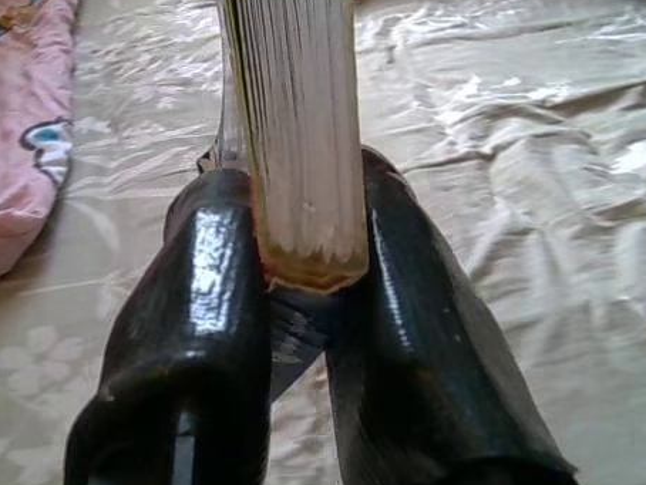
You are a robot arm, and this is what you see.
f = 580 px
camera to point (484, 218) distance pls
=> 608mm
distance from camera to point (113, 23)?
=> 918mm
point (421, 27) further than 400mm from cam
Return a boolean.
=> True
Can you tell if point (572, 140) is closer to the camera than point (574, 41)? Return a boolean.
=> True
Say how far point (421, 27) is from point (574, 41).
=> 217mm
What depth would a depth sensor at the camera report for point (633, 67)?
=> 807mm
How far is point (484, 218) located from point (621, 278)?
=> 136mm
